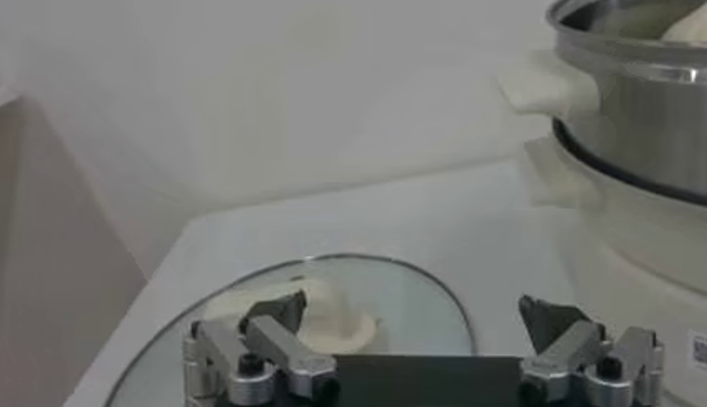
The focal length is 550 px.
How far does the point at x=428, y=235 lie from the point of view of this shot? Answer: 21.7 inches
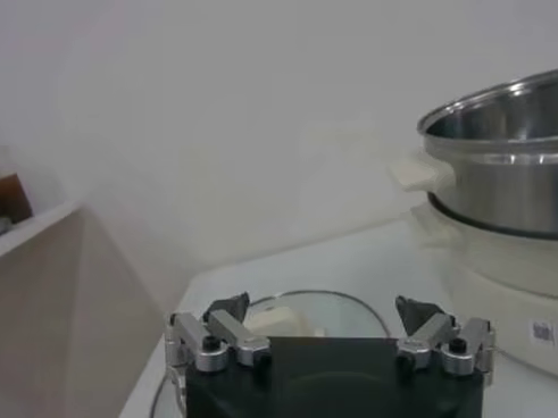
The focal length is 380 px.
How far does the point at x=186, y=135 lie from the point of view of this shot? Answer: 26.5 inches
